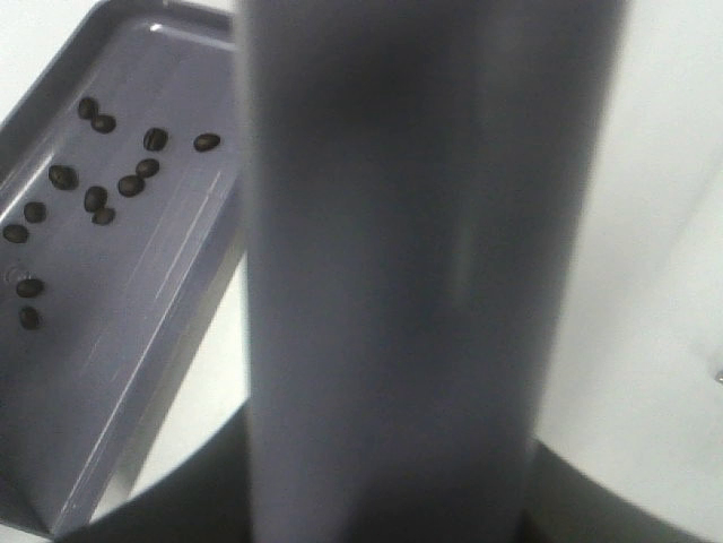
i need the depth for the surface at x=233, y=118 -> ~261 millimetres.
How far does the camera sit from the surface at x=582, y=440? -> ~240 millimetres.
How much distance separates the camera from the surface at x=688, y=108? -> ~251 millimetres.
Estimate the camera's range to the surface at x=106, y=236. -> ~259 millimetres.
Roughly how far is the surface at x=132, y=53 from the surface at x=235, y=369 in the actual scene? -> ~158 millimetres.
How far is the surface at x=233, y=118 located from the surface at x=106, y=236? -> ~79 millimetres.
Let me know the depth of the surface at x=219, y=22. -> ~268 millimetres.
